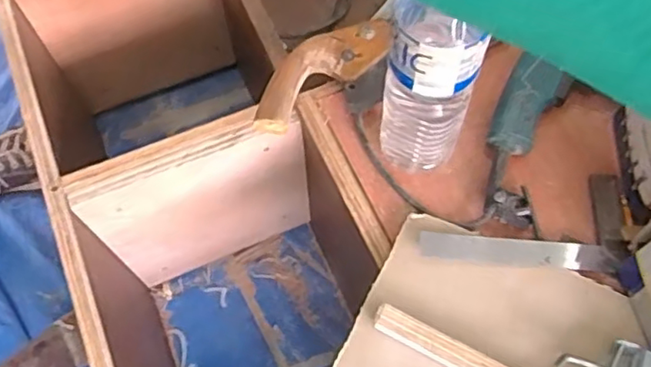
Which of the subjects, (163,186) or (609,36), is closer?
(609,36)

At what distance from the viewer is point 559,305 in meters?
0.560

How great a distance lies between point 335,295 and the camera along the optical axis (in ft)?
3.008

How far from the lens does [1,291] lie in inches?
35.63

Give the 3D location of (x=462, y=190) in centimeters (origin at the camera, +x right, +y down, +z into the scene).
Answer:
(13.7, 0.7, 61.5)

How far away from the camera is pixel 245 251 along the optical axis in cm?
93.2

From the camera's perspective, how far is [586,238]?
23.38 inches

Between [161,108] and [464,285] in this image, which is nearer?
[464,285]

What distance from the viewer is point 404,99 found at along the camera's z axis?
532 mm

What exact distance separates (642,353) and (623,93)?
30.2cm

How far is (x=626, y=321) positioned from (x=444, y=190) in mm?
201

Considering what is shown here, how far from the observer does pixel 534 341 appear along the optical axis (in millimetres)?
546

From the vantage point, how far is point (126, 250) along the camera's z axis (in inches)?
30.53

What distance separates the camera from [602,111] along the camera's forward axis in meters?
0.644

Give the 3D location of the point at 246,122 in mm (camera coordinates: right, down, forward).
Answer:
(-86, -67, 670)

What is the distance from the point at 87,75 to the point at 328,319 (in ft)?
1.687

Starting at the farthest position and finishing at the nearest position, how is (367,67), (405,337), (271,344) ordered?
(271,344)
(367,67)
(405,337)

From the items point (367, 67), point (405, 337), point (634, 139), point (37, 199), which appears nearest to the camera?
point (405, 337)

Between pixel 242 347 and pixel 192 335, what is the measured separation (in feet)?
0.247

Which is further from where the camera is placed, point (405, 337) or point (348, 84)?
point (348, 84)

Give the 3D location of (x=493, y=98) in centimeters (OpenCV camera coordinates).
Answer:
(17.9, -9.0, 65.4)

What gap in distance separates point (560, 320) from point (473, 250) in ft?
0.319

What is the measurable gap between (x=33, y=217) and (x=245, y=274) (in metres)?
0.348
